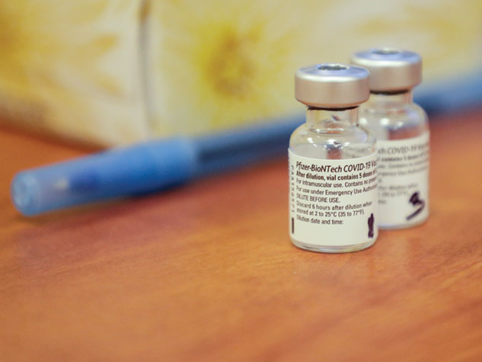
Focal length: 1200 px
Which one is deeper in the image, the second vaccine vial at column 397, row 135 or the blue object in background at column 212, row 151?
The blue object in background.

How far off is the white vial label at column 333, row 200 from whoever took this picture, in inches?
8.5 inches.

Tell me how far it is between the blue object in background at column 212, row 151 and the vaccine vial at column 333, row 162. Report lengths in inches.
2.3 inches.

What's the depth of the vaccine vial at column 333, row 162 in this frame, in inches?
8.5 inches.

Depth to the metal cap on vial at column 331, row 85, please. Report lengths in inches.
8.3 inches.

Checking: how far is the point at column 297, row 159 from my camera right now, in inches?
8.6 inches.

Which is nearer to the camera, would you say: the point at column 256, row 192 or the point at column 87, row 285?
The point at column 87, row 285.

